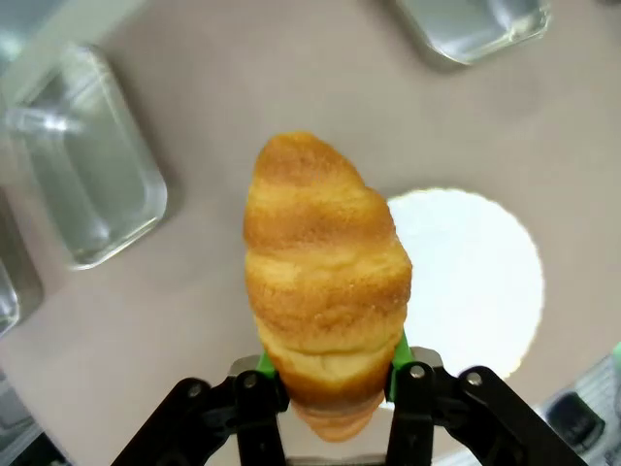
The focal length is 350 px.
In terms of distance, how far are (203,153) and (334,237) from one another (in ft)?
0.782

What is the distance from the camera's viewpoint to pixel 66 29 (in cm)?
27.9

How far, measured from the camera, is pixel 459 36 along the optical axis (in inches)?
10.51

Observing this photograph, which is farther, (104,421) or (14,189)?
(104,421)

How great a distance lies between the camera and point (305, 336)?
0.104 meters

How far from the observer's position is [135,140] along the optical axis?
11.73 inches

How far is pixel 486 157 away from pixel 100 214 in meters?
0.378

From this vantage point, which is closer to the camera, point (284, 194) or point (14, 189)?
point (284, 194)

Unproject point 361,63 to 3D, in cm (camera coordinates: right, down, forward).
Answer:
(4.4, -15.2, 28.0)

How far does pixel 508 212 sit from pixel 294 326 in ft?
0.908

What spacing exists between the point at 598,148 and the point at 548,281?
0.155 m

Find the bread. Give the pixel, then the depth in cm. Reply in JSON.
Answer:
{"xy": [325, 273], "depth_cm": 10.2}

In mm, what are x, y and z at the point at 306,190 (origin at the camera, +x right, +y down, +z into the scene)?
(-1, -14, 101)

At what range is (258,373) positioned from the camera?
10.6cm

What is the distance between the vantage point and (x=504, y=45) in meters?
0.249

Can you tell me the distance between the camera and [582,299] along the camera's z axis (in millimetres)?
309

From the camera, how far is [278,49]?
28.0 cm

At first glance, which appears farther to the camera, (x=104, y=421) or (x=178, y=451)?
(x=104, y=421)
